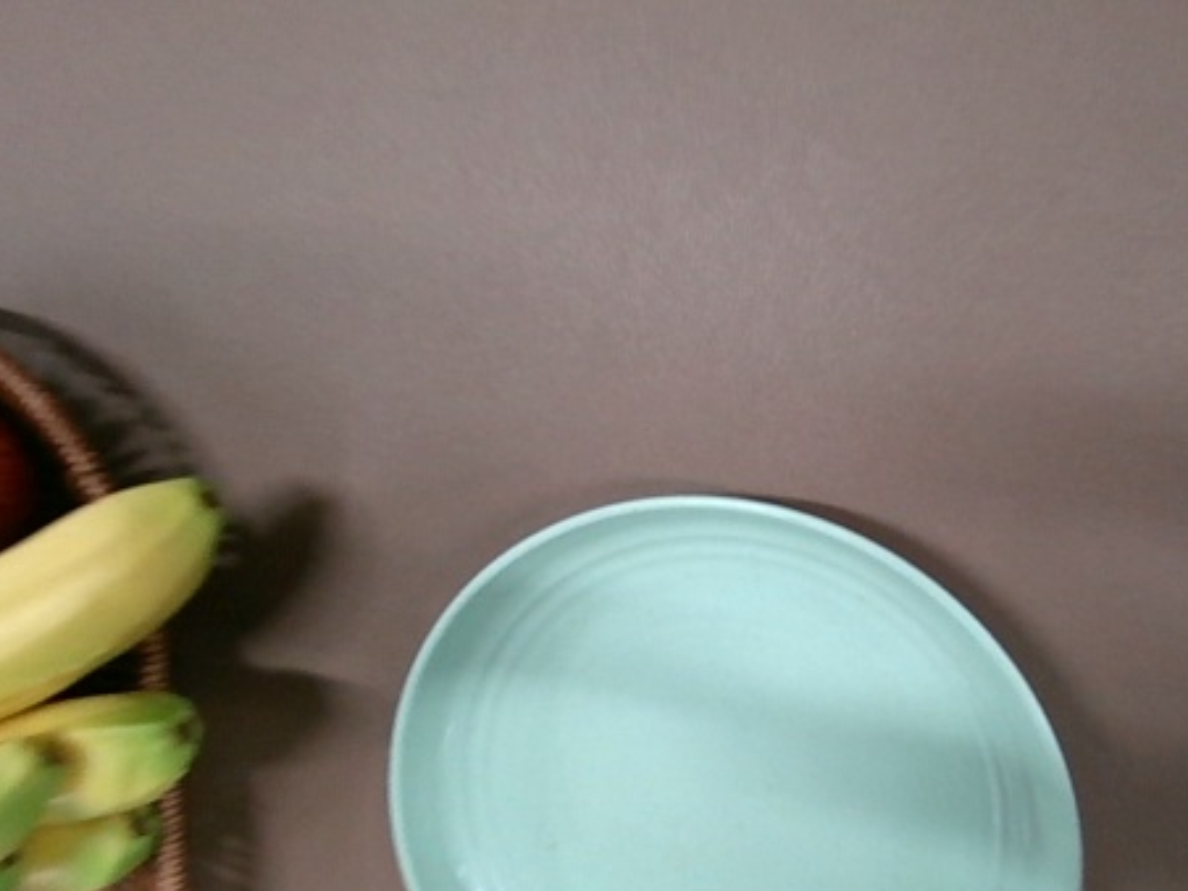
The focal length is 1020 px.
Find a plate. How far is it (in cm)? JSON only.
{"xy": [724, 747], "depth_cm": 30.1}
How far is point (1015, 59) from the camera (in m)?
0.241
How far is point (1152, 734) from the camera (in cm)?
27.1
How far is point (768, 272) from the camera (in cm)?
26.9
